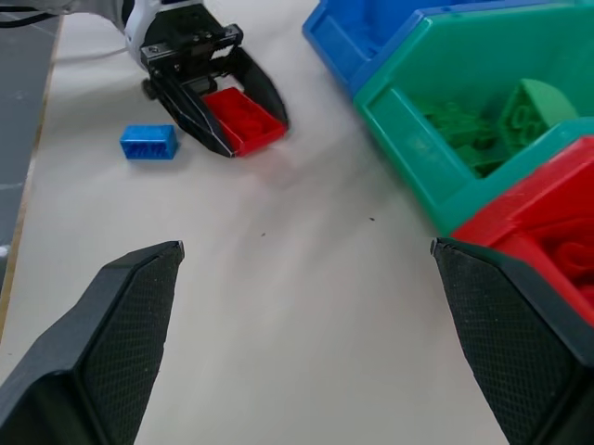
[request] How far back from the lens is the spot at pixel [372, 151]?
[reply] 26.6cm
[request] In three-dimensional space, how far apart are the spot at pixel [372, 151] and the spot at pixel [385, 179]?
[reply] 3.0cm
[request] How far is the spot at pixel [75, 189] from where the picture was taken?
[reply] 23.5cm
